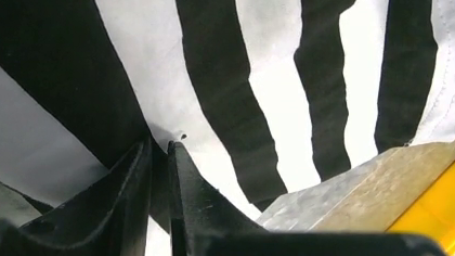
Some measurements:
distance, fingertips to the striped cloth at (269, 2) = 62 mm.
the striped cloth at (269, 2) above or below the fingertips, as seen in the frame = Above.
